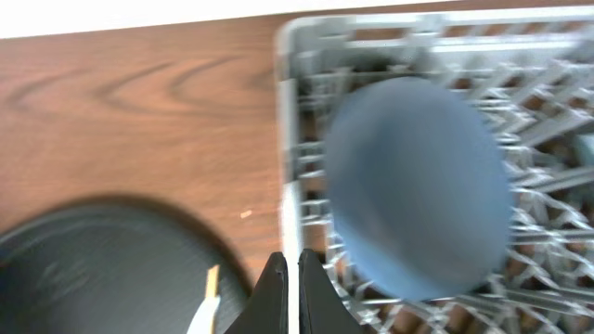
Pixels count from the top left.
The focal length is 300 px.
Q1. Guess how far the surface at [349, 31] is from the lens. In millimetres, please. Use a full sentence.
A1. The depth of the surface at [349, 31] is 302 millimetres.

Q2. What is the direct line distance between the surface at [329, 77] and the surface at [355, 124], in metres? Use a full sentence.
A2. The estimated distance from the surface at [355, 124] to the surface at [329, 77] is 0.126 metres.

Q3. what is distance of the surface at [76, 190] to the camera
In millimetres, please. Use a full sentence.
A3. The surface at [76, 190] is at a depth of 347 millimetres.

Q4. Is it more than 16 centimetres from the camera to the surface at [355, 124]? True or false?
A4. True

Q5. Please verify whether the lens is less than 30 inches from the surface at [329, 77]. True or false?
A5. True

